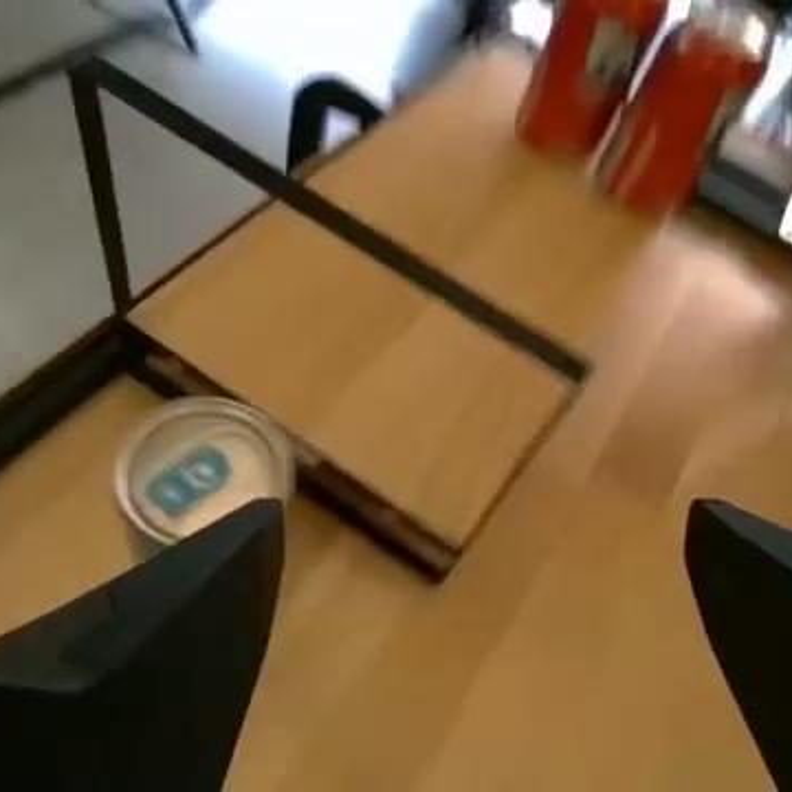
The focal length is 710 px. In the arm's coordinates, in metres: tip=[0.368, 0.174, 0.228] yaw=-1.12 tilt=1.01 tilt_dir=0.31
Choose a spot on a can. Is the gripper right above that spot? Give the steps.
Can: at (205, 460)
Going straight down, the gripper lands at: (314, 780)
Error right in the picture ≈ -0.054 m
Error up in the picture ≈ 0.066 m
Picture right, in the arm's axes = (cos(yaw), sin(yaw)) = (cos(-1.12), sin(-1.12)) = (0.436, -0.900)
Picture up, in the arm's axes = (-sin(yaw), cos(yaw)) = (0.900, 0.436)
Move = error right · picture right + error up · picture up = -0.054 · (0.436, -0.900) + 0.066 · (0.900, 0.436) = (0.036, 0.077) m
Goal = tip + move = (0.368, 0.174) + (0.036, 0.077) = (0.404, 0.251) m
Length of the move = √(0.036² + 0.077²) = 0.085 m
Lined up (within 0.02 m)? 0.085 ≥ 0.02, so no
